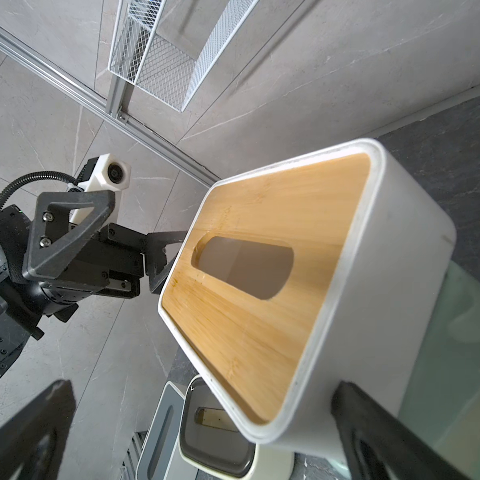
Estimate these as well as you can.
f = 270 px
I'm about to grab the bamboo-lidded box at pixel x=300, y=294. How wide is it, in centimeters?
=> 11.6 cm
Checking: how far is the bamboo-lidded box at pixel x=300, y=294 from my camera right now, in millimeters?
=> 107 mm
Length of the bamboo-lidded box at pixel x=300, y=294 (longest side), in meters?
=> 0.171 m
